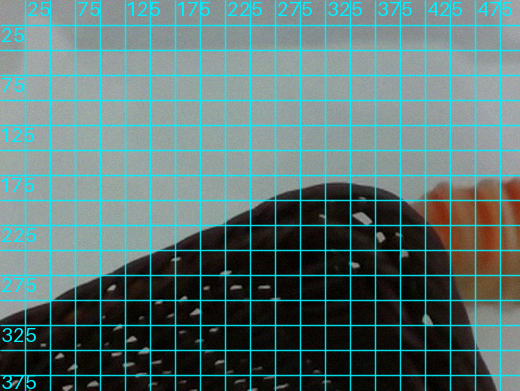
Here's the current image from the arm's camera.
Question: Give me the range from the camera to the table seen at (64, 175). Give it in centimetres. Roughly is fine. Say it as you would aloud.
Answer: Forty-six centimetres.

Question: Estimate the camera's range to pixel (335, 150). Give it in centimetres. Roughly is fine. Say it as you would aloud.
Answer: Forty-nine centimetres.

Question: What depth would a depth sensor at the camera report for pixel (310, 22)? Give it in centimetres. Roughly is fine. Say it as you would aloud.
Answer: Fifty-five centimetres.

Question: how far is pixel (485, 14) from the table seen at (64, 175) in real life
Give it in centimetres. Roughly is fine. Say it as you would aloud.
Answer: Twenty-eight centimetres.

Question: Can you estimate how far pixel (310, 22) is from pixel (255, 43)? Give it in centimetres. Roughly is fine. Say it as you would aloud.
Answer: Four centimetres.

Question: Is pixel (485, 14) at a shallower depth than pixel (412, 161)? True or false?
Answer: False.

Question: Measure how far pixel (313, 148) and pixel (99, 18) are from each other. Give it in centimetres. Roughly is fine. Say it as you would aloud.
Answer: Fifteen centimetres.

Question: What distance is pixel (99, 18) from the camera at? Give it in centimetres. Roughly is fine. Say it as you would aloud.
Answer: Fifty-four centimetres.

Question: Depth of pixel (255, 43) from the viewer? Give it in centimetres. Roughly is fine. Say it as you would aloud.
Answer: Fifty-four centimetres.

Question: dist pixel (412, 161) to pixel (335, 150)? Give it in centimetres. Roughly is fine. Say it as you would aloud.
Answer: Four centimetres.

